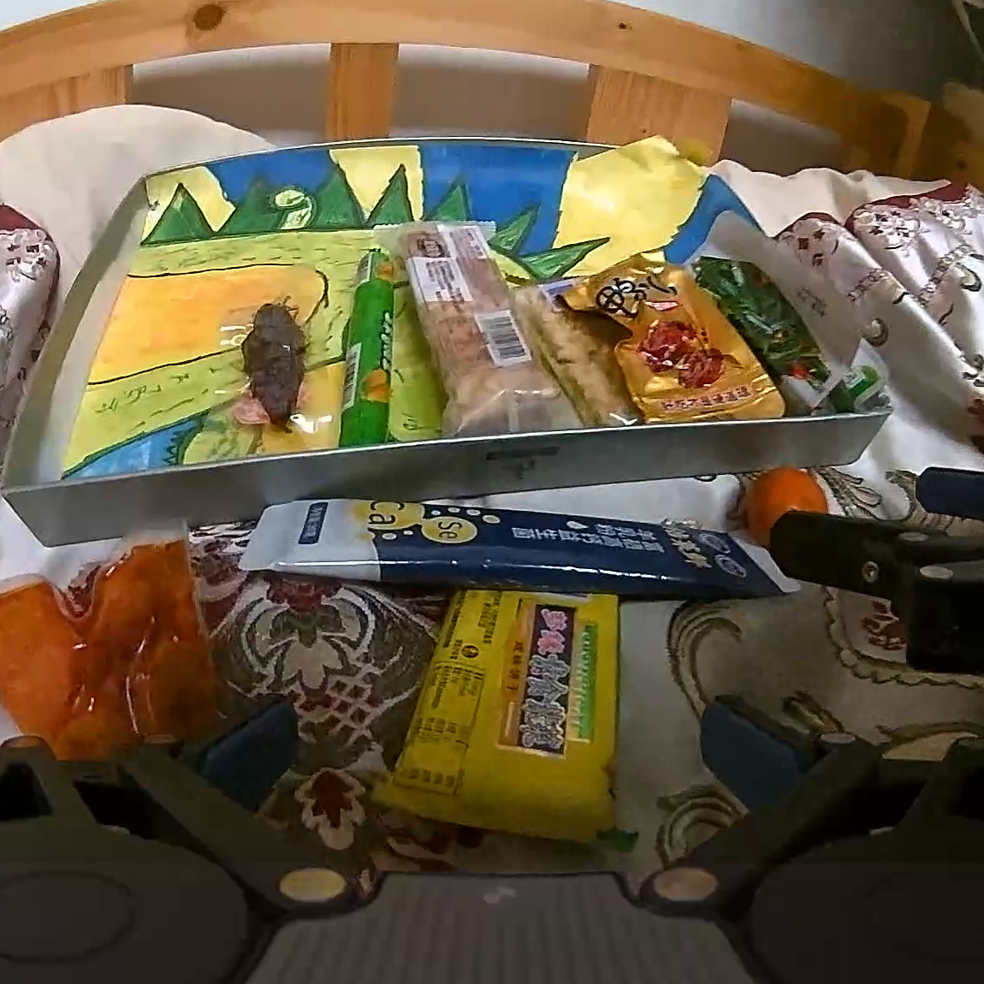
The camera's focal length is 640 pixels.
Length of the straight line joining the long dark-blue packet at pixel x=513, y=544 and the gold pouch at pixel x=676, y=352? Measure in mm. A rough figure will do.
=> 113 mm.
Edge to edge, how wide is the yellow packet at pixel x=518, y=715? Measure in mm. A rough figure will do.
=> 50 mm.
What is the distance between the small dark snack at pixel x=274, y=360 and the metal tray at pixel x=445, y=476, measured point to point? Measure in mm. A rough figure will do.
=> 98 mm.
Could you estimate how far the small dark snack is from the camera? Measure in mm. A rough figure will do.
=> 241 mm.
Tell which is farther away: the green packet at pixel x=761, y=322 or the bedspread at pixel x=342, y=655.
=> The green packet.
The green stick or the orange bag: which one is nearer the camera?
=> The orange bag.
